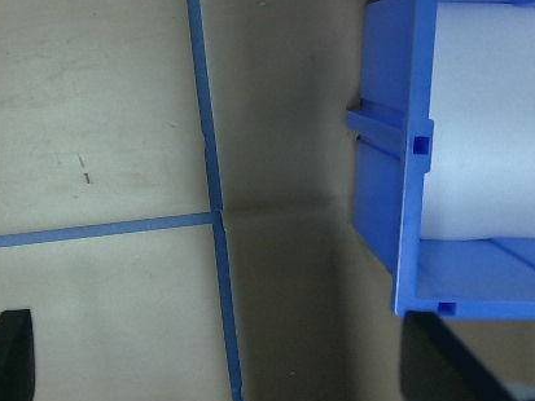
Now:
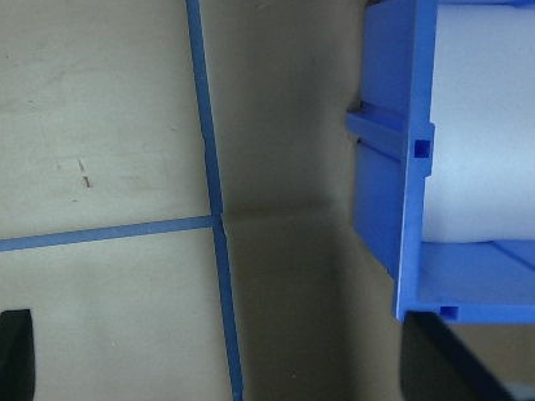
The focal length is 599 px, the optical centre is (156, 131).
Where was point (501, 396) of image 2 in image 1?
on the gripper
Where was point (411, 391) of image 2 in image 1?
on the gripper
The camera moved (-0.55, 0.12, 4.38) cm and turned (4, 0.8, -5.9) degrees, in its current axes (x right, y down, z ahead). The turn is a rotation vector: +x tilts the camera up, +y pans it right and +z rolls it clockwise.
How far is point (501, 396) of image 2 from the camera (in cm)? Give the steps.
Match in image 1: it moves with the camera, so can't triangulate
Depth ≈ 10.5 cm
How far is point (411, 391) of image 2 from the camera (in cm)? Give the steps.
Match in image 1: it moves with the camera, so can't triangulate
Depth ≈ 13.4 cm
